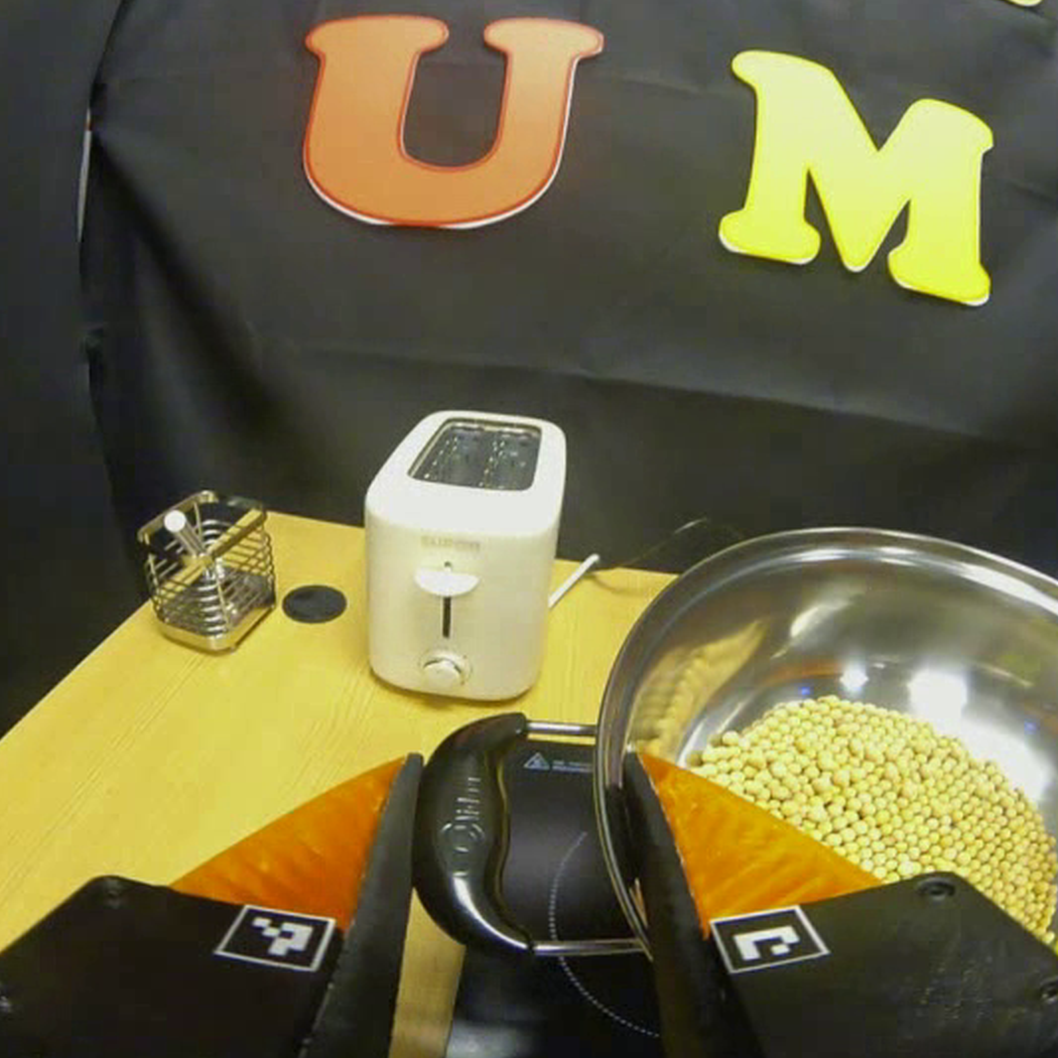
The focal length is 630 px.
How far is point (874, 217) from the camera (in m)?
0.553
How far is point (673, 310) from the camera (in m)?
0.604
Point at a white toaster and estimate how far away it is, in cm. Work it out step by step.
Position in the image: (463, 503)
Opposite edges: (369, 544), (550, 563)
Size in the image = √((550 - 369)² + (563 - 544)²) = 182 px
Physical size ≈ 10.5 cm
Distance from the camera = focal length · physical size / size in the image = 630 · 10.5 / 182 = 36.3 cm
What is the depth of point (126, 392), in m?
0.579
